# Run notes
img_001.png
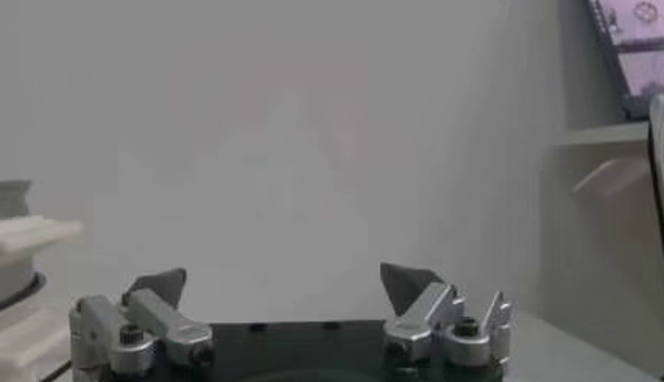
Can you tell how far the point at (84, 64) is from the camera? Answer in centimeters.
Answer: Somewhere near 61.1 cm.
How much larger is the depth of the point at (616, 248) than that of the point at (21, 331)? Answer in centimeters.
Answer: That's about 44.7 cm.
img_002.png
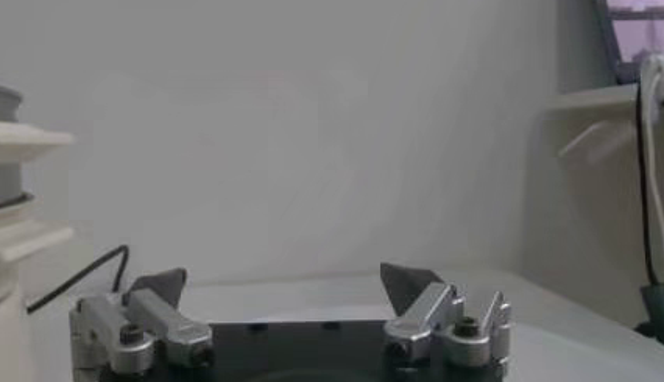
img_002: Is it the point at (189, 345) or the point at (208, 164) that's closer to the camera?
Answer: The point at (189, 345) is the nearer one.
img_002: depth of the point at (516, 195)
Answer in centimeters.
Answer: Looks like 71.1 cm.
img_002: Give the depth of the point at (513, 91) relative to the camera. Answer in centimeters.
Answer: Close to 69.9 cm.
